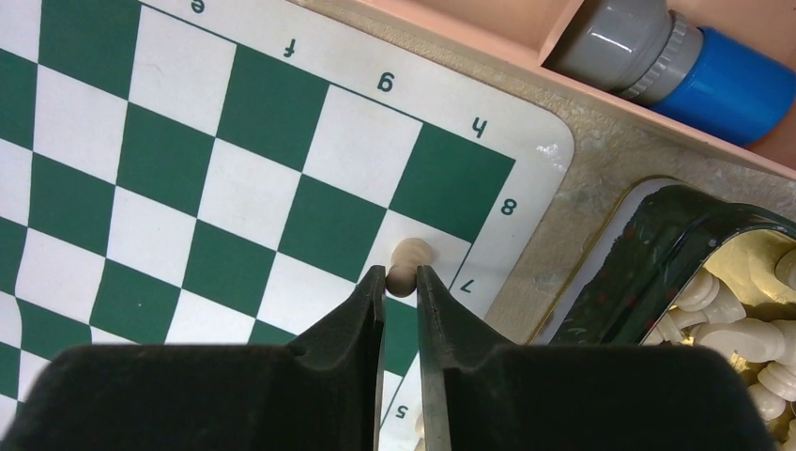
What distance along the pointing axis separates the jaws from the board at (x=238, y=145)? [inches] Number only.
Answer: 1.8
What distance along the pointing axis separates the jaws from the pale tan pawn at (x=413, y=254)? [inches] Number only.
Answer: 0.5
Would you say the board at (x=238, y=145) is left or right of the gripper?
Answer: left
